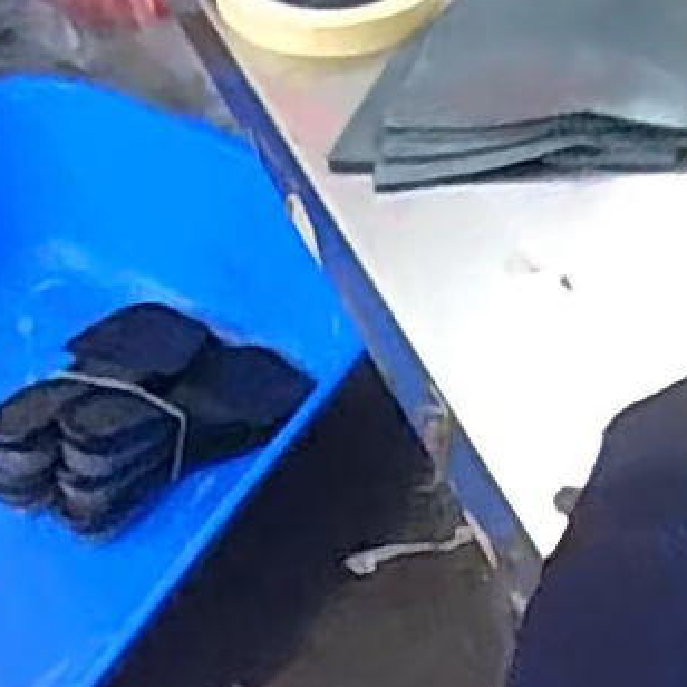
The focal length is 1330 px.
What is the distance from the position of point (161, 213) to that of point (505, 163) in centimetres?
92.5

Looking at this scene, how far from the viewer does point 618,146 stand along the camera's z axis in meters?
0.453

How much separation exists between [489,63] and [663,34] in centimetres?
6.4

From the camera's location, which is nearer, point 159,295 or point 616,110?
point 616,110

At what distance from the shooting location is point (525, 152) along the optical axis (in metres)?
0.455

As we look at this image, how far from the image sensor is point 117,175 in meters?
1.338

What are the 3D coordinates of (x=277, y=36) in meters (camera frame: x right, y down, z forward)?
(-0.025, -0.115, 0.499)

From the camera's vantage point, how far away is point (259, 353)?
4.205 feet

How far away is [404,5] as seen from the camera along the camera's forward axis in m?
0.497

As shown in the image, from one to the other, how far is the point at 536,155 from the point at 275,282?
89.5cm

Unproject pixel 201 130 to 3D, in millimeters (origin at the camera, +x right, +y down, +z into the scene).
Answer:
(-139, -211, 1326)

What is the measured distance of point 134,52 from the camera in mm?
1677

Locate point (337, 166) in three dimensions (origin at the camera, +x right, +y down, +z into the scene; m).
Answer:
(-0.002, -0.062, 0.465)

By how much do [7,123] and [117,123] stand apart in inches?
4.02

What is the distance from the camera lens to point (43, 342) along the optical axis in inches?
52.79

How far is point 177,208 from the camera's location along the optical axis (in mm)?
1344

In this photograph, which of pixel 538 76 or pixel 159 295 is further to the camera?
pixel 159 295

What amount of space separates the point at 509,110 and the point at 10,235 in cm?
95.6

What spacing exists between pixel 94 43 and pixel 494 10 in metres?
1.254

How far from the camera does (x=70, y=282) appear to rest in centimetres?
135.4
